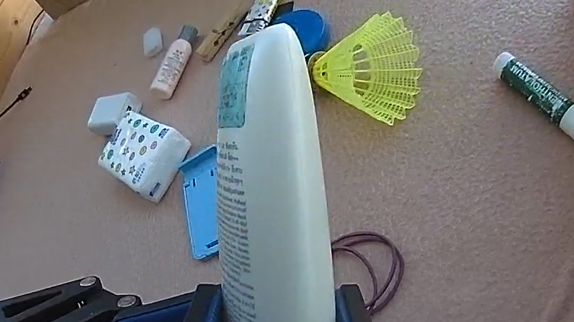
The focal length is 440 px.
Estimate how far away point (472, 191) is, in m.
0.21
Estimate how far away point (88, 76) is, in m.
0.49
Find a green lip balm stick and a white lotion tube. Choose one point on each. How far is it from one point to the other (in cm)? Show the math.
Green lip balm stick: at (513, 73), depth: about 20.8 cm
White lotion tube: at (275, 256), depth: about 9.4 cm
Gap across the image: about 14.9 cm
Depth gap = 20.8 - 9.4 = 11.4 cm
Total distance = sqrt(gap across the image^2 + depth gap^2) = sqrt(14.9^2 + 11.4^2) = 18.8 cm
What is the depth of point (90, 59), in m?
0.51
